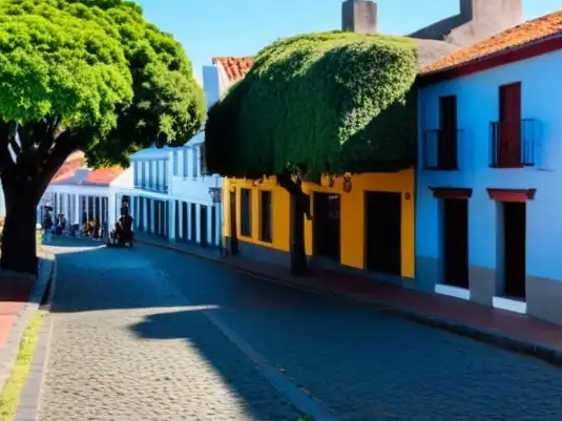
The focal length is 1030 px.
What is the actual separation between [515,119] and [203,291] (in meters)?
8.66

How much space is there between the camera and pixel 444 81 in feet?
66.9

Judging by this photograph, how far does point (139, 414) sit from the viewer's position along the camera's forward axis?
949 cm

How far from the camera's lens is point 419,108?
70.4 feet

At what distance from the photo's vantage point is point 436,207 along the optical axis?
21.0 metres

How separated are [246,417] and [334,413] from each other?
0.82 m

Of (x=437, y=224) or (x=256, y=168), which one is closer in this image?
(x=437, y=224)

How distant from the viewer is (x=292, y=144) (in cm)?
2231

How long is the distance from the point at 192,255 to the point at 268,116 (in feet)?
51.0

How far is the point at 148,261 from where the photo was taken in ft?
113

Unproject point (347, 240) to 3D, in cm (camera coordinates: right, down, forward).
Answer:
(169, 78, 2623)

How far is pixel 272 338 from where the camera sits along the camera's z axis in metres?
15.0

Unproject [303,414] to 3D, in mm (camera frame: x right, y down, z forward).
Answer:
(202, 1866, 9428)

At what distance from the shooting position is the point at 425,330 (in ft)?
53.7

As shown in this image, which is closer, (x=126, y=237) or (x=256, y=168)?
(x=256, y=168)

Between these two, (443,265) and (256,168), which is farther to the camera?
(256,168)

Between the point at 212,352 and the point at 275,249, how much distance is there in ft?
59.6

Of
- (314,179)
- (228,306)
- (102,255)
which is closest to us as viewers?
(228,306)

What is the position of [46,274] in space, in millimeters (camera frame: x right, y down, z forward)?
(-6064, 1673, 27356)

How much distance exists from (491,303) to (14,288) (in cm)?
1041

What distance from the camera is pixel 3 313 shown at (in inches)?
704

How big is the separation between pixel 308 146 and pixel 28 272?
29.1 ft

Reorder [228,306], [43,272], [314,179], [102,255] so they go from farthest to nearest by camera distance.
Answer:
[102,255], [43,272], [314,179], [228,306]
